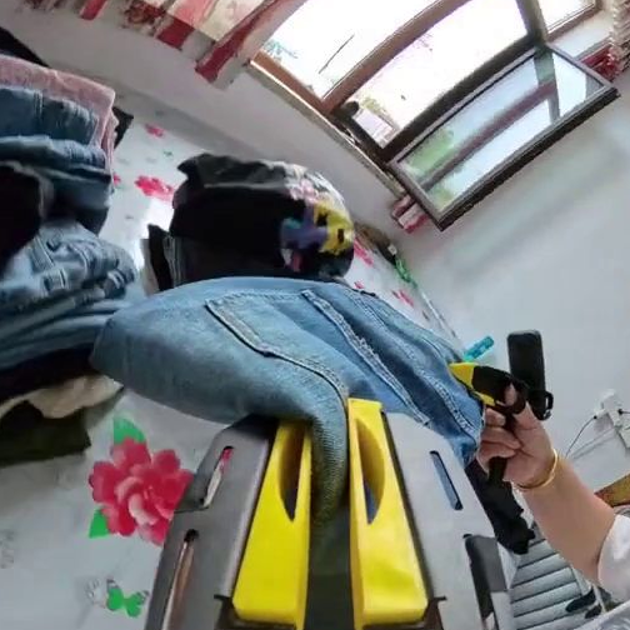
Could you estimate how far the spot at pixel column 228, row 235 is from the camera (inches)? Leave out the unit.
26.7
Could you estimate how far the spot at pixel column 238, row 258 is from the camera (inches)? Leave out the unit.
27.4
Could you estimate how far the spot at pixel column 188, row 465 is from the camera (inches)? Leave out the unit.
20.6
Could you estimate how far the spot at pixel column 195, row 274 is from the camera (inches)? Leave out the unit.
26.5
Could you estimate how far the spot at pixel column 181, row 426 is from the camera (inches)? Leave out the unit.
22.1
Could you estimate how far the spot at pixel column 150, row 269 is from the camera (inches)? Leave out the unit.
28.1
